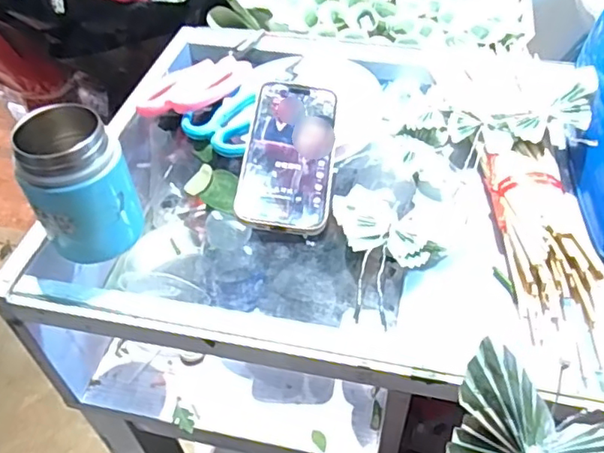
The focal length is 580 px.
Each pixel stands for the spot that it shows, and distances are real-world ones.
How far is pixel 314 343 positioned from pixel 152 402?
0.738 feet

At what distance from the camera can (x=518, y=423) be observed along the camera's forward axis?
0.255 metres

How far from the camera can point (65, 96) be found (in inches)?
61.31

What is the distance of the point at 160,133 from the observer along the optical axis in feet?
2.060

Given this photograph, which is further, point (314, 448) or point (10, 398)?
point (10, 398)

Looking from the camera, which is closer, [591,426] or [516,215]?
[591,426]

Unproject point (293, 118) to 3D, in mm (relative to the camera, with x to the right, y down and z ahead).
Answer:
(-7, -94, 504)

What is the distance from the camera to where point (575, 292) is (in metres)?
0.395

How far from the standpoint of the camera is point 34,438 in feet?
3.770

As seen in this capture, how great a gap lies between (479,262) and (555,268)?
2.12 inches

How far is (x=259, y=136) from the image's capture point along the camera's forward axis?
1.608 feet

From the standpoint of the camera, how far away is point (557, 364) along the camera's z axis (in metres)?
0.378

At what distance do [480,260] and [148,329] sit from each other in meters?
0.248

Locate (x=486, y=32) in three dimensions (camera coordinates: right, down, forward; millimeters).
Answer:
(270, -283, 844)

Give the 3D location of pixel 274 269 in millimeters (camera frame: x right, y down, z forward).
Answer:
(-21, 33, 440)

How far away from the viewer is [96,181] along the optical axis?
411mm

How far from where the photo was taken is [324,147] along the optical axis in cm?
48.6

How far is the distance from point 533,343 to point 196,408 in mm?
308

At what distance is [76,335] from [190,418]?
12.7 cm

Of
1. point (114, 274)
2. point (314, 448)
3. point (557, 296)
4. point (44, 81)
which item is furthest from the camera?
point (44, 81)

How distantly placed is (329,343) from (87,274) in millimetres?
266

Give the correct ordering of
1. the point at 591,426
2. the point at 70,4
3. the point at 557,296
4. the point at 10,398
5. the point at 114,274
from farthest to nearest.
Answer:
the point at 10,398, the point at 70,4, the point at 114,274, the point at 557,296, the point at 591,426

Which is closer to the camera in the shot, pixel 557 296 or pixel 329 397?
pixel 557 296
